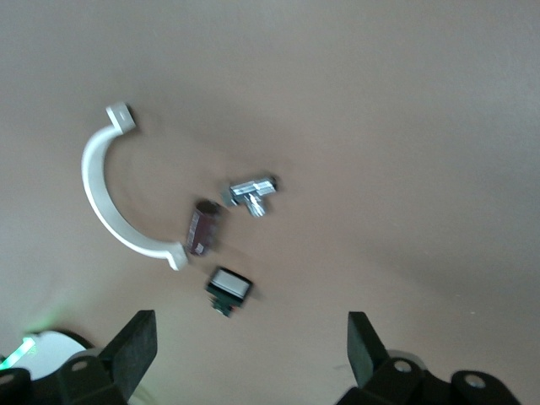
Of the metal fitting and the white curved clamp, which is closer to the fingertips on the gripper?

The metal fitting

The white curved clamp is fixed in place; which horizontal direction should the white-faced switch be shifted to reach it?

Left

